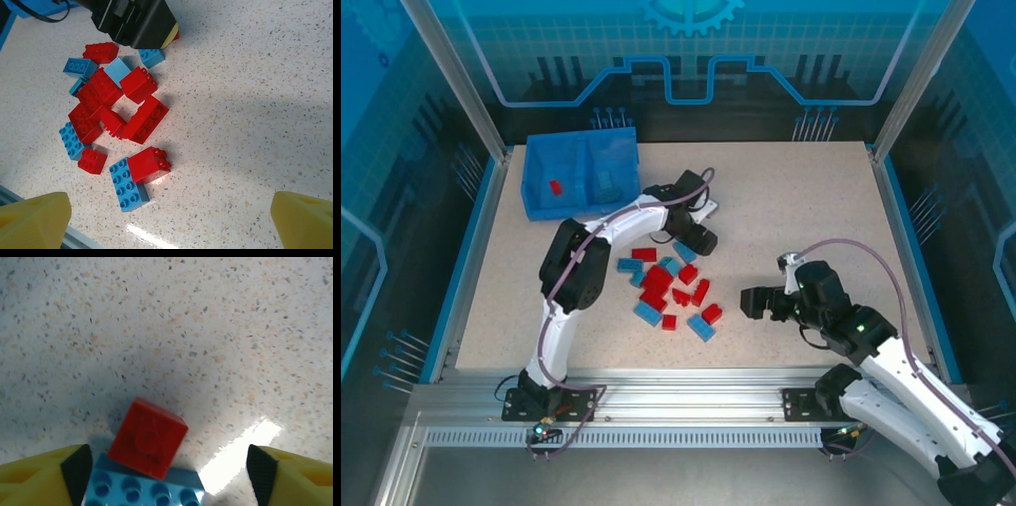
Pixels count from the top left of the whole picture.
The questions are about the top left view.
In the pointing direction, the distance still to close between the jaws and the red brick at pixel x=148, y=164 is 12.8 centimeters.
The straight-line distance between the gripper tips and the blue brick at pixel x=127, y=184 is 17.5 centimeters.
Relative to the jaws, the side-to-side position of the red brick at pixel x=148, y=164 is 2.4 centimeters left.
